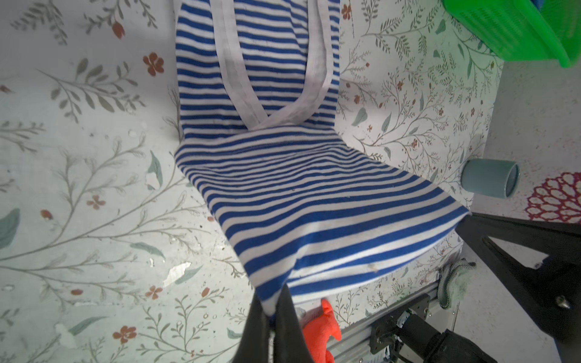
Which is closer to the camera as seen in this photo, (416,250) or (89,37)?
(416,250)

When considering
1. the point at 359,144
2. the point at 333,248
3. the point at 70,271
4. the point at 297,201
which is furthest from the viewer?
the point at 359,144

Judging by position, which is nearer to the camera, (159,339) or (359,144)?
(159,339)

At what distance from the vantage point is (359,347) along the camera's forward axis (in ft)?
1.346

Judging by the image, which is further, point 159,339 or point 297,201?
point 159,339

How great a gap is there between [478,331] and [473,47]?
0.709 metres

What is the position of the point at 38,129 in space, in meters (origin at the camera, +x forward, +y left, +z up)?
(0.155, 0.180, 0.036)

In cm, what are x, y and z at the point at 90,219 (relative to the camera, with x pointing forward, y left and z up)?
(17.9, 16.2, -3.3)

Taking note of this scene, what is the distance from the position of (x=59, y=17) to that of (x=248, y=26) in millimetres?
148

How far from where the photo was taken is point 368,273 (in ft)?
0.368

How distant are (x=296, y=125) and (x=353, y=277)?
16.4cm

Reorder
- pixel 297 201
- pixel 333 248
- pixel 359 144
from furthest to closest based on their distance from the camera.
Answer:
pixel 359 144 > pixel 297 201 > pixel 333 248

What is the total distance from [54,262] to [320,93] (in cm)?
29.9

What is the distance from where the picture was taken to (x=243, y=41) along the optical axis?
0.208 meters

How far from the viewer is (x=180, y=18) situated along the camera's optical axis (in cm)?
17.8

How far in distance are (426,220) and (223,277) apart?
0.709ft

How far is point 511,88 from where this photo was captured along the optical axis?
48.4 centimetres

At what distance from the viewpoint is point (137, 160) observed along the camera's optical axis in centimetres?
18.7

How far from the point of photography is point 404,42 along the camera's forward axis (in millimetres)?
313

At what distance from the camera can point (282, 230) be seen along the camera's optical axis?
0.336 feet

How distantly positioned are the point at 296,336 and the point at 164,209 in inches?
7.31

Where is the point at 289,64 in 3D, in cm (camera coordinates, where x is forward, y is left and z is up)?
(23.4, -1.8, 12.5)

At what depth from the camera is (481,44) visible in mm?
411
